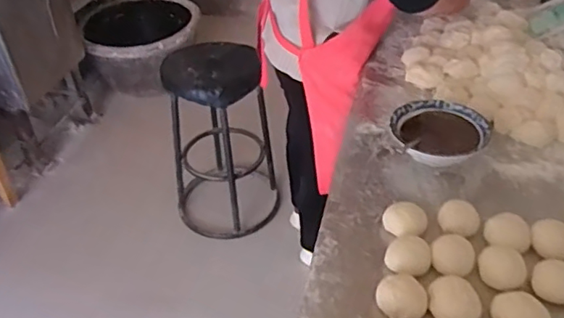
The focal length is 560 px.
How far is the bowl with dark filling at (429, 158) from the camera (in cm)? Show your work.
Opposite edges: (389, 120), (487, 144)
Actual span ~ 18.9 cm
Apparent span = sqrt((487 - 389)**2 + (144 - 120)**2) = 101 px
Distance from the camera = focal length * actual span / apparent span = 560 * 18.9 / 101 = 104.8 cm
